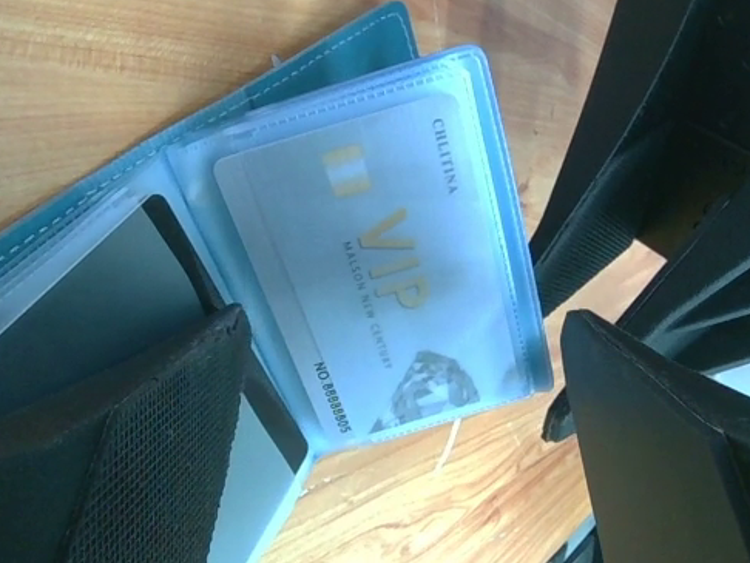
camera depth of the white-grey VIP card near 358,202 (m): 0.146
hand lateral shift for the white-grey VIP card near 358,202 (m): left: 0.010
